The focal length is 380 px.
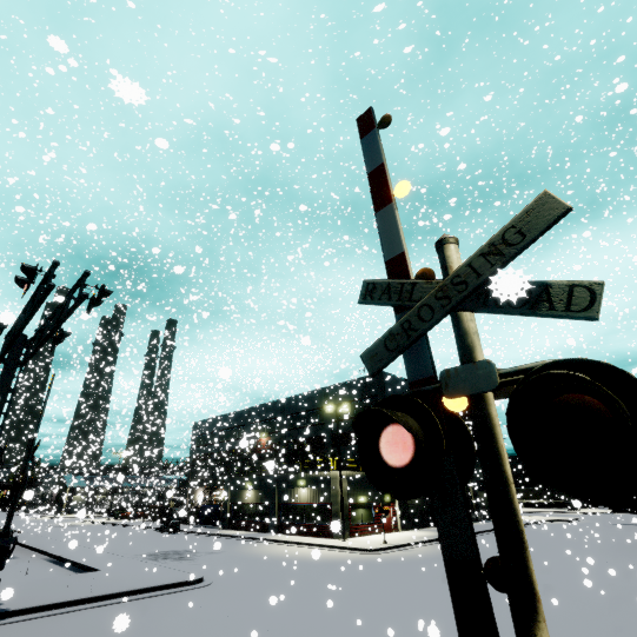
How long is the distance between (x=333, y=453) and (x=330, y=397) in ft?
20.8

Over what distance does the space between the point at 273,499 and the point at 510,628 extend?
28.1m

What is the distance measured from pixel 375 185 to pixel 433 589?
54.9 feet

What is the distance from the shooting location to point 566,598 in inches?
539

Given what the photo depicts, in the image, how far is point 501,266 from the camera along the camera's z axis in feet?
9.35

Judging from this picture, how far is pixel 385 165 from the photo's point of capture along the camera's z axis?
4294mm

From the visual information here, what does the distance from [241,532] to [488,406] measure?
39.3 m

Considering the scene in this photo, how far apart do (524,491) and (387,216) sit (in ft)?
305

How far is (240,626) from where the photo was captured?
36.1ft

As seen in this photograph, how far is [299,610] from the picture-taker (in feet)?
41.1

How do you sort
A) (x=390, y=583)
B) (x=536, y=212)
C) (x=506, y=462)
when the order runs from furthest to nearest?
1. (x=390, y=583)
2. (x=536, y=212)
3. (x=506, y=462)

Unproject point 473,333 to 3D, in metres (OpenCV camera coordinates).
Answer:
(1.20, 0.12, 2.98)

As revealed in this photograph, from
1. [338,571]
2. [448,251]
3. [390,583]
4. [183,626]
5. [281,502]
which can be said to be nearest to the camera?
[448,251]

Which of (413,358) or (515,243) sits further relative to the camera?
(413,358)

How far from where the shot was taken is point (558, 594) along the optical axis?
14.3 metres

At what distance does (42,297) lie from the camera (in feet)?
31.8

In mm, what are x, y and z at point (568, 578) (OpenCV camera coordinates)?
(10663, 11150, 16801)

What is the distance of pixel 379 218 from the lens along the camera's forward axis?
4092 mm

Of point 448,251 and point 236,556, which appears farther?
point 236,556

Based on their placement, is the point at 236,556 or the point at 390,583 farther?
the point at 236,556

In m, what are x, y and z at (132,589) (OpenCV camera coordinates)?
(-7.08, 10.27, 14.25)

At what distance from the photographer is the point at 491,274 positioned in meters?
2.88

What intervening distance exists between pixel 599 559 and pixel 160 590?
73.6ft
